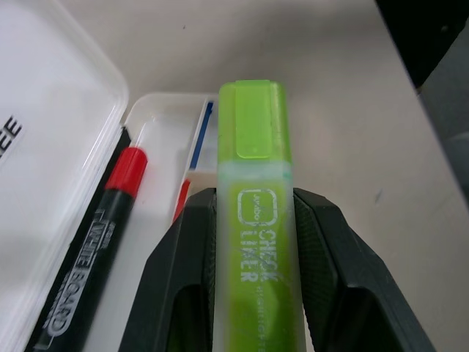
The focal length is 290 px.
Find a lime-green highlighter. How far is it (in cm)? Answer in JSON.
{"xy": [258, 289], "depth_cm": 7.5}
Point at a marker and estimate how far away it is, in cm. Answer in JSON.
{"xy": [66, 325], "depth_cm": 12.0}
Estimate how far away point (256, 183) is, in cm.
8.5
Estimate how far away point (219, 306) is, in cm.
7.7
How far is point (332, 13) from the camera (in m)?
0.27
